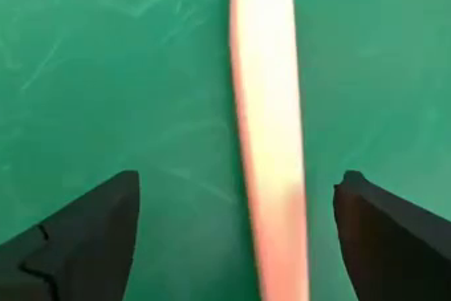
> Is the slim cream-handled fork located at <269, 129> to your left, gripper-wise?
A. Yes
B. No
B
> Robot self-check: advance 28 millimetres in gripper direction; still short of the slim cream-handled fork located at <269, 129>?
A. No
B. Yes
A
